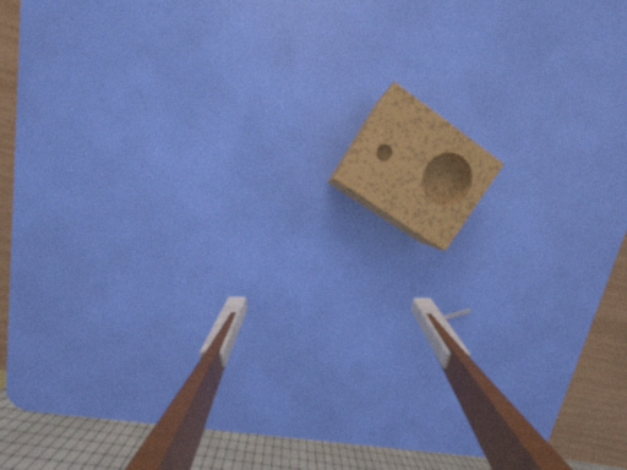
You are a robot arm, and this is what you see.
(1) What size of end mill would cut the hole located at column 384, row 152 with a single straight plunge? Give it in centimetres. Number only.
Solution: 1.0
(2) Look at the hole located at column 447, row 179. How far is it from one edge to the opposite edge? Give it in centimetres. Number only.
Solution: 3.3
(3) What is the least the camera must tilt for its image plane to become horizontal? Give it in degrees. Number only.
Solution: 9
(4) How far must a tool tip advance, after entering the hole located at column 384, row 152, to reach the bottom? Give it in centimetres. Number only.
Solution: 0.5
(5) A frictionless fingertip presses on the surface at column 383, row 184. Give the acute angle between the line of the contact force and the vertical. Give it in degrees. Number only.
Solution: 0
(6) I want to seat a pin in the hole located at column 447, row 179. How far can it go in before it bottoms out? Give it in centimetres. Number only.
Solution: 1.1
